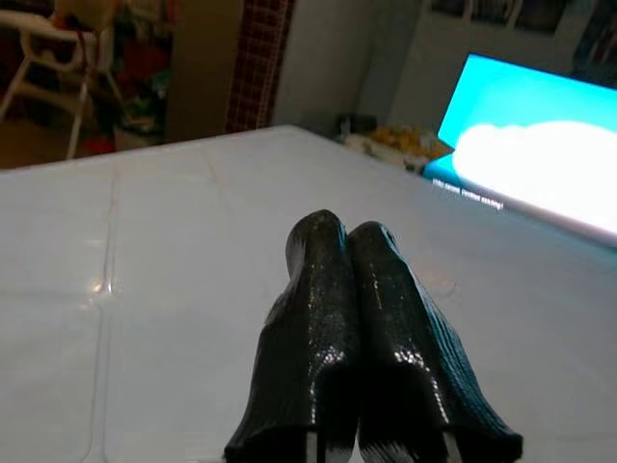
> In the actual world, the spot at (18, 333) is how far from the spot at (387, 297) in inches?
around 8.4 inches
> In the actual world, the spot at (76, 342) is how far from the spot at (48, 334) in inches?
around 0.6 inches
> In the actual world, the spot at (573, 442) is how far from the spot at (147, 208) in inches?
around 13.9 inches
